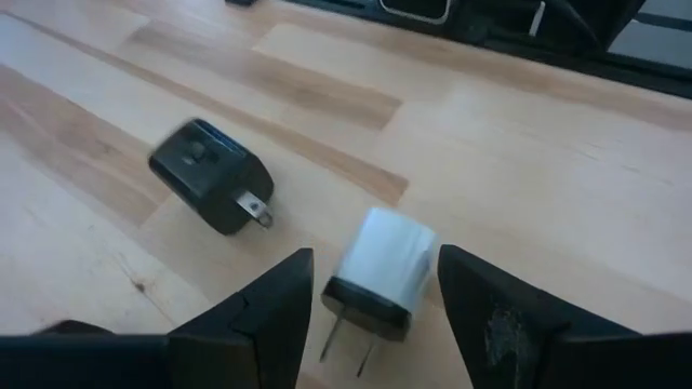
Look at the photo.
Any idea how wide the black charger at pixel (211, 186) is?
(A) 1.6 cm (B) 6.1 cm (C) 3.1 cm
(C)
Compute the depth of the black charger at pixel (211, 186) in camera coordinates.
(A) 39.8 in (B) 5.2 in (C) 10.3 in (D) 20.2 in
(B)
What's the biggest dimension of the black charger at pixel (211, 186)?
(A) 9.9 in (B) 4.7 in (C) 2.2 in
(C)
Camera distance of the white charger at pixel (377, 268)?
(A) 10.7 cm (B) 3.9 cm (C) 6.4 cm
(A)
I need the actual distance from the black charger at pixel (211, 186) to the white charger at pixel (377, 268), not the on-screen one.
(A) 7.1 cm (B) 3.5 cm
(A)
